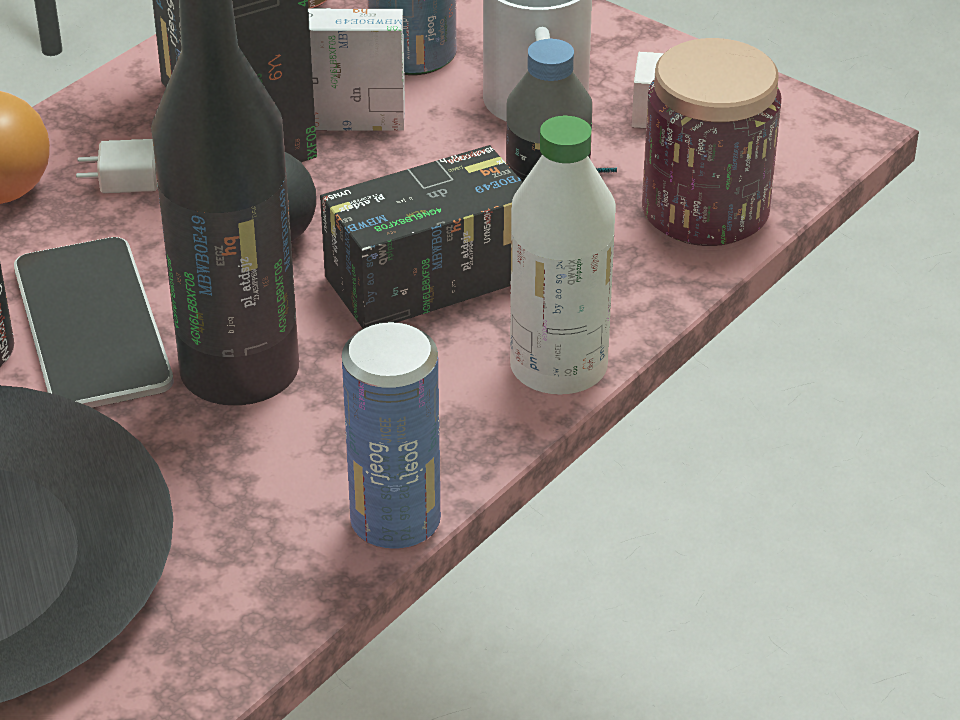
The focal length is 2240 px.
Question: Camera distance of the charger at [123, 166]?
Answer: 5.1 feet.

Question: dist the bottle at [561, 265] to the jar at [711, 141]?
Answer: 0.6 feet.

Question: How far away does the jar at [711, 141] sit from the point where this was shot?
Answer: 4.8 feet.

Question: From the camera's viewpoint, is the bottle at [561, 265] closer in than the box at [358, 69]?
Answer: Yes.

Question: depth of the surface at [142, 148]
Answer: 5.1 feet.

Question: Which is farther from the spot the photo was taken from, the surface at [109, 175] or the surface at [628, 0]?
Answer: The surface at [628, 0].

